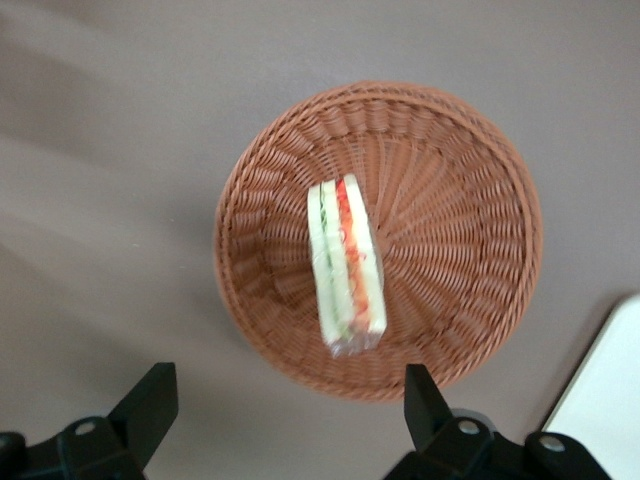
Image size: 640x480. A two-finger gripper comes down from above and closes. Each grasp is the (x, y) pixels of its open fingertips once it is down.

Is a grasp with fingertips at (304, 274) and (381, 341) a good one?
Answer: Yes

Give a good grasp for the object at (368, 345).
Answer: [[297, 291], [398, 275]]

